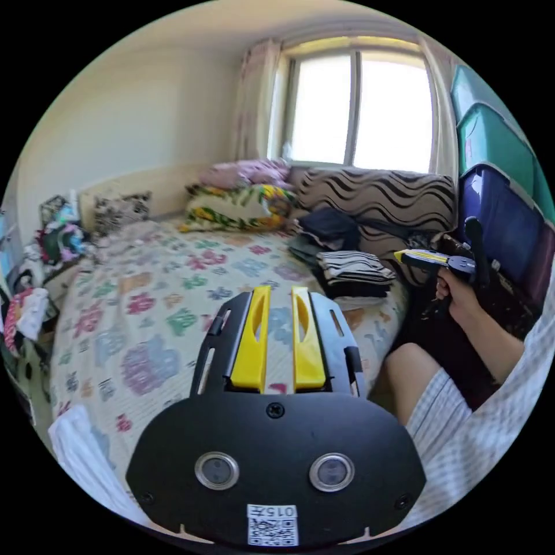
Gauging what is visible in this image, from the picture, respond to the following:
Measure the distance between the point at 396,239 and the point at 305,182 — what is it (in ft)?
2.796

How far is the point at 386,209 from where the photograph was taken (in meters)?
0.822

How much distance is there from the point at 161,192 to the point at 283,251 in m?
1.838

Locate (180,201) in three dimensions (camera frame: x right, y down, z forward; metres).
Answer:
(-1.314, -1.069, 1.730)

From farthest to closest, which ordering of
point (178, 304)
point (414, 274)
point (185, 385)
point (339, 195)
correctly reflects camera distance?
point (339, 195) > point (414, 274) > point (178, 304) > point (185, 385)

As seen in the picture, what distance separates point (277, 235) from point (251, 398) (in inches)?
52.65

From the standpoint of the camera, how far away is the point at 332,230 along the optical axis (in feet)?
2.691

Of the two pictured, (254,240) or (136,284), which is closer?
(136,284)

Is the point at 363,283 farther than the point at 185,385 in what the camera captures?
Yes

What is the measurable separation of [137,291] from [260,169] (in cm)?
131.0

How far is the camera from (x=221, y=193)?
131.7cm

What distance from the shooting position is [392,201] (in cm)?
77.6

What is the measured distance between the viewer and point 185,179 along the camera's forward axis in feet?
5.447

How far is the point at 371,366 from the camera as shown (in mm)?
441

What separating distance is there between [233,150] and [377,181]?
1843mm

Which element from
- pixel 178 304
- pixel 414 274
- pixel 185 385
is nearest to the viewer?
pixel 185 385

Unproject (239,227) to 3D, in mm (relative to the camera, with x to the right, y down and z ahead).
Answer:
(-362, -489, 1356)

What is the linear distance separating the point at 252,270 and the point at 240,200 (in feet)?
2.378

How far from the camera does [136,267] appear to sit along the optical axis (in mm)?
789

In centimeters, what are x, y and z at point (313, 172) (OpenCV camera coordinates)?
(28.4, -93.4, 117.1)

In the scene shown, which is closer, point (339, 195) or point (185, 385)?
point (185, 385)

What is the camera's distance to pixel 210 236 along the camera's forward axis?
1.214 m

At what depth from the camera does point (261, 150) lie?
4.899 ft
